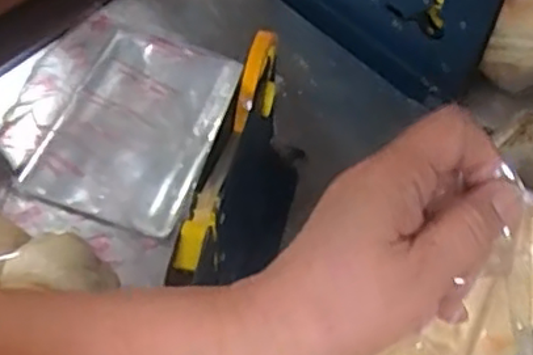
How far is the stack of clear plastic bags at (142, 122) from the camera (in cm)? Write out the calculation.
Edges: (165, 39), (89, 217)
Physical size ≈ 16.3 cm
Size in pixels = sqrt((165 - 89)^2 + (217 - 39)^2) = 194 px
Focal length ≈ 760 px
Distance = focal length * physical size / size in pixels = 760 * 16.3 / 194 = 63.9 cm
